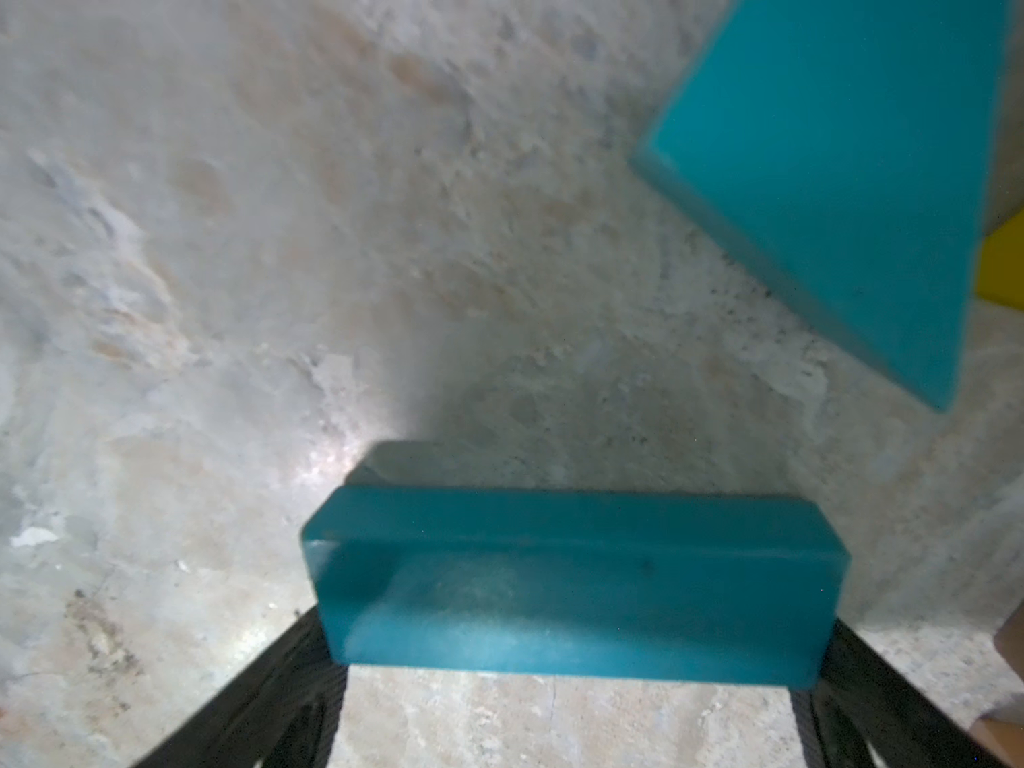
Figure out the length of the teal wedge-shaped block @ 499,562. Give it in inches. Number only. 3.5
